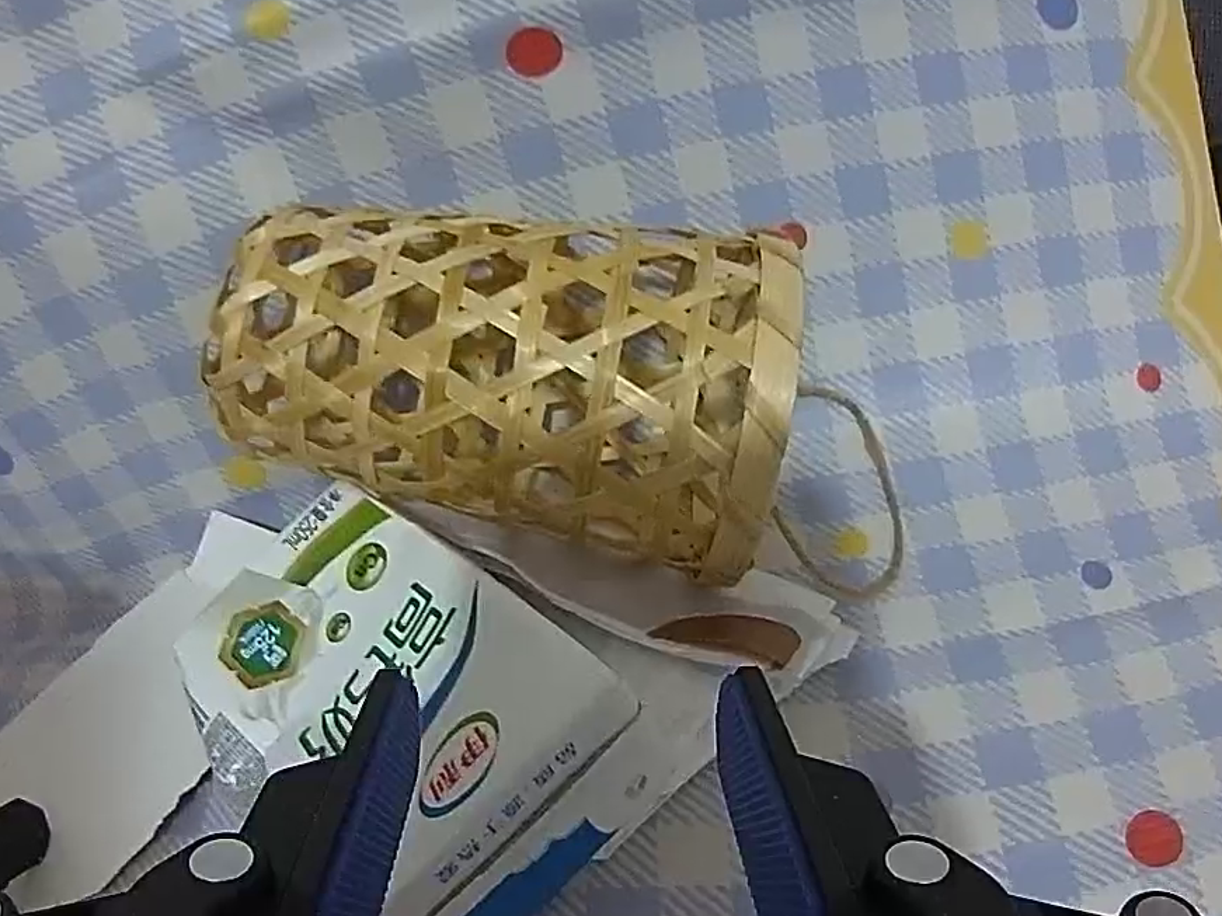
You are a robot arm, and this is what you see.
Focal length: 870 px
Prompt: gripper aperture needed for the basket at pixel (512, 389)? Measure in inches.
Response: My estimate is 3 in.

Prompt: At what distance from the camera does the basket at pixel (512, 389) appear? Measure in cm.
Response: The depth is 18 cm.

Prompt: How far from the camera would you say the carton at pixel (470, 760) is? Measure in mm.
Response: Roughly 148 mm from the viewpoint.

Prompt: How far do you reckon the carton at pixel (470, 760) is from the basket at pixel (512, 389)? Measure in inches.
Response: My estimate is 3 in.

